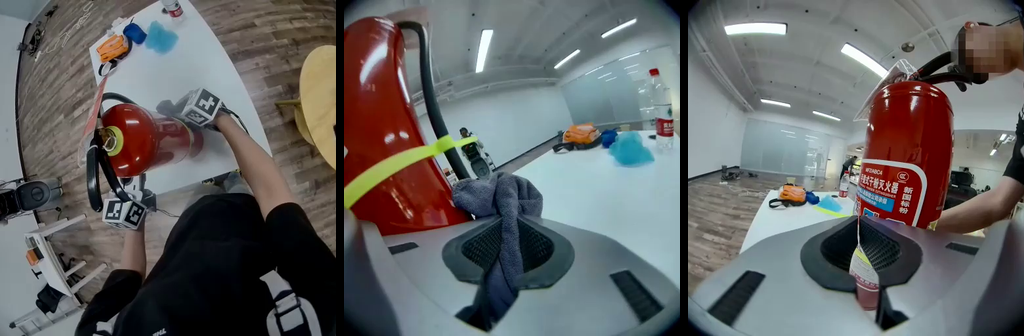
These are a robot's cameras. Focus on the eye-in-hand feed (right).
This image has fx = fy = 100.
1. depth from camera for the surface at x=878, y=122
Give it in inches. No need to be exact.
4 inches
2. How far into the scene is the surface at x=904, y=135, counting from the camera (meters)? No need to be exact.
0.09 meters
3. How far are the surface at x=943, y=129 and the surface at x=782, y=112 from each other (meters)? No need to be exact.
5.42 meters
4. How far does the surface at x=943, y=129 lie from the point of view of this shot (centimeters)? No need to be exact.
8 centimeters
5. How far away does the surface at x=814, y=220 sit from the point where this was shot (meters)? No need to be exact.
0.43 meters
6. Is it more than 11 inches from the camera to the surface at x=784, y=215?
yes
